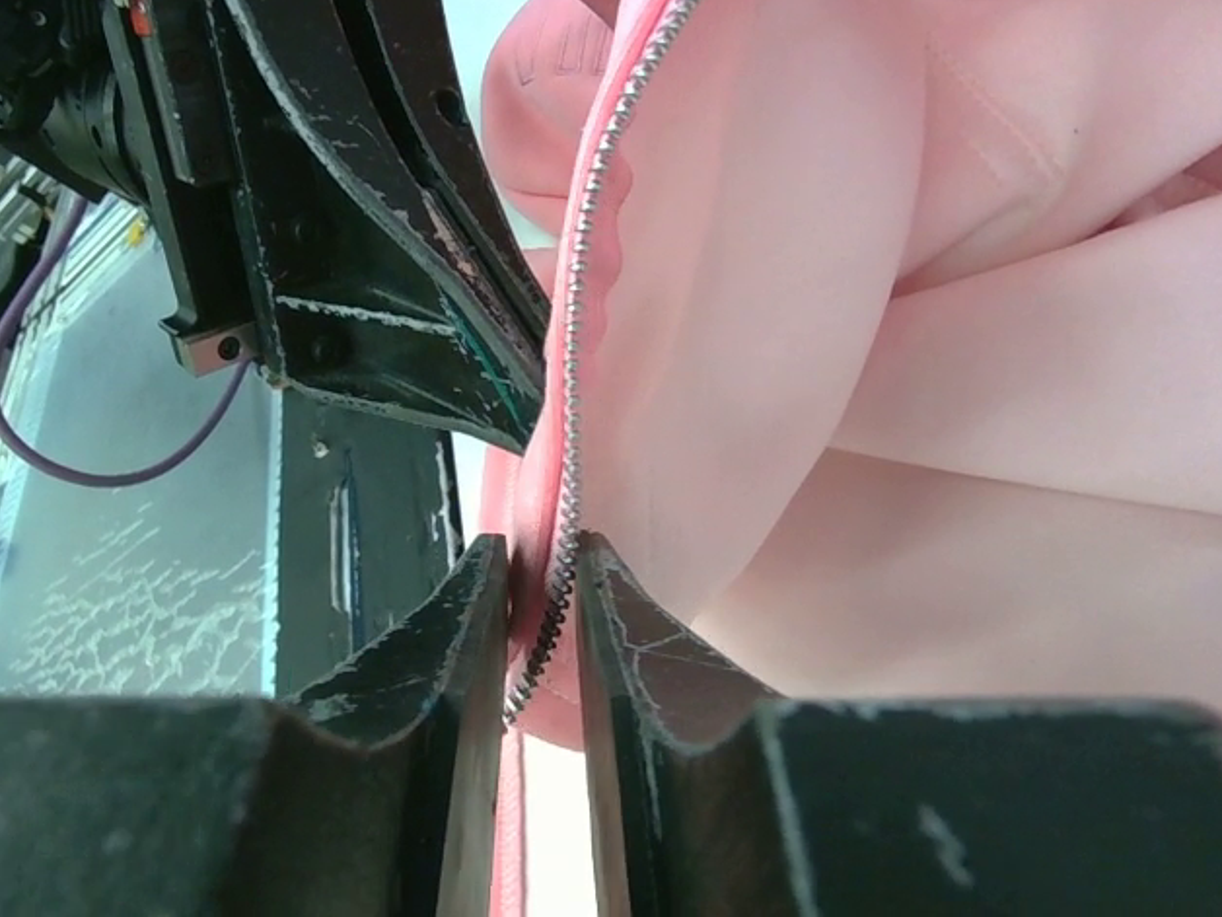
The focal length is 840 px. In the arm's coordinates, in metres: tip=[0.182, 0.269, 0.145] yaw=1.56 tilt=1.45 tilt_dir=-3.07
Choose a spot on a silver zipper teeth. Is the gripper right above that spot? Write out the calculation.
Silver zipper teeth: at (606, 143)
Going straight down, the gripper lands at: (807, 700)
Offset right in the image ≈ 0.040 m (measured in the arm's xy plane; from this camera angle, the point appears left of the landing spot)
Offset up in the image ≈ 0.042 m
Image right, in the arm's axes = (cos(yaw), sin(yaw)) = (cos(1.56), sin(1.56)) = (0.011, 1.000)
Image up, in the arm's axes = (-sin(yaw), cos(yaw)) = (-1.000, 0.011)
Move = offset right × image right + offset up × image up = 0.040 × (0.011, 1.000) + 0.042 × (-1.000, 0.011) = (-0.042, 0.040) m
Goal = tip + move = (0.182, 0.269) + (-0.042, 0.040) = (0.140, 0.309) m
Distance to move = √((-0.042)² + 0.040²) = 0.058 m
Lined up (within 0.02 m)? 0.058 ≥ 0.02, so no
